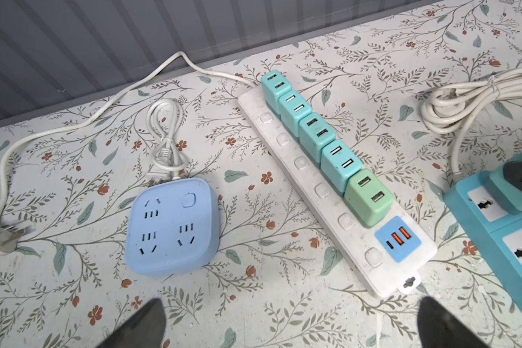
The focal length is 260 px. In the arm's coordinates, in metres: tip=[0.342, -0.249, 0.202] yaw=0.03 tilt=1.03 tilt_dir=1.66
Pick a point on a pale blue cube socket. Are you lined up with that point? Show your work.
Pale blue cube socket: pixel (172, 227)
Spot straight below the gripper: (305, 329)
Gap right in the picture ≈ -0.145 m
Gap up in the picture ≈ 0.093 m
Picture right, in the arm's axes = (cos(yaw), sin(yaw)) = (cos(0.03), sin(0.03)) = (1.000, 0.030)
Picture up, in the arm's axes = (-sin(yaw), cos(yaw)) = (-0.030, 1.000)
Move = gap right * picture right + gap up * picture up = -0.145 * (1.000, 0.030) + 0.093 * (-0.030, 1.000) = (-0.148, 0.089) m
New position = tip + move = (0.342, -0.249) + (-0.148, 0.089) = (0.194, -0.160) m
Distance to move = sqrt((-0.148)^2 + 0.089^2) = 0.173 m
Lined up (within 0.02 m)? 0.173 >= 0.02, so no
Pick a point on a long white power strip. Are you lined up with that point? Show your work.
Long white power strip: pixel (359, 245)
Spot straight below the gripper: (305, 329)
Gap right in the picture ≈ 0.058 m
Gap up in the picture ≈ 0.067 m
Picture right, in the arm's axes = (cos(yaw), sin(yaw)) = (cos(0.03), sin(0.03)) = (1.000, 0.030)
Picture up, in the arm's axes = (-sin(yaw), cos(yaw)) = (-0.030, 1.000)
Move = gap right * picture right + gap up * picture up = 0.058 * (1.000, 0.030) + 0.067 * (-0.030, 1.000) = (0.056, 0.069) m
New position = tip + move = (0.342, -0.249) + (0.056, 0.069) = (0.398, -0.180) m
Distance to move = sqrt(0.056^2 + 0.069^2) = 0.089 m
Lined up (within 0.02 m)? 0.089 >= 0.02, so no
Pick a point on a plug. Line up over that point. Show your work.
Plug: pixel (511, 192)
Spot straight below the gripper: (305, 329)
Gap right in the picture ≈ 0.201 m
Gap up in the picture ≈ 0.101 m
Picture right, in the arm's axes = (cos(yaw), sin(yaw)) = (cos(0.03), sin(0.03)) = (1.000, 0.030)
Picture up, in the arm's axes = (-sin(yaw), cos(yaw)) = (-0.030, 1.000)
Move = gap right * picture right + gap up * picture up = 0.201 * (1.000, 0.030) + 0.101 * (-0.030, 1.000) = (0.198, 0.107) m
New position = tip + move = (0.342, -0.249) + (0.198, 0.107) = (0.540, -0.142) m
Distance to move = sqrt(0.198^2 + 0.107^2) = 0.225 m
Lined up before moving (within 0.02 m)? 0.225 >= 0.02, so no
